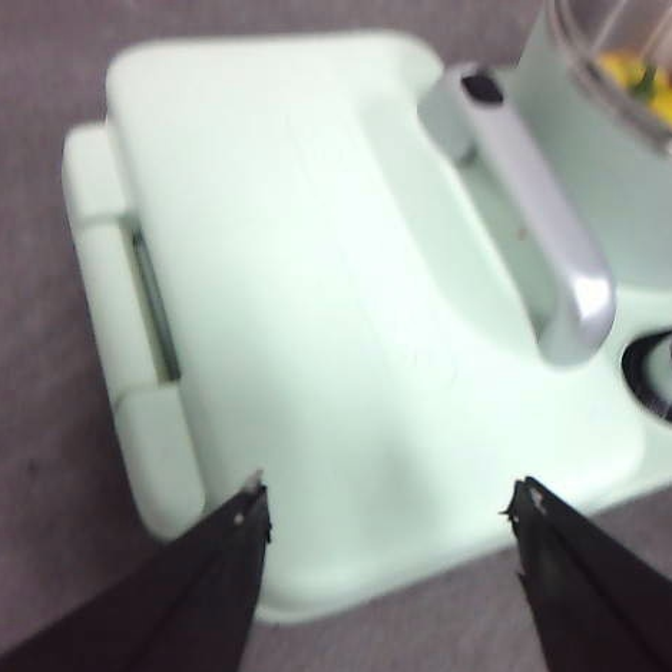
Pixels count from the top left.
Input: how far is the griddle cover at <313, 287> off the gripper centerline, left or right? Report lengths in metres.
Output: About 0.031 metres to the left.
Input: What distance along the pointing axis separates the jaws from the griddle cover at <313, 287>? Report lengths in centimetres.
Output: About 13.0 centimetres, forward only.
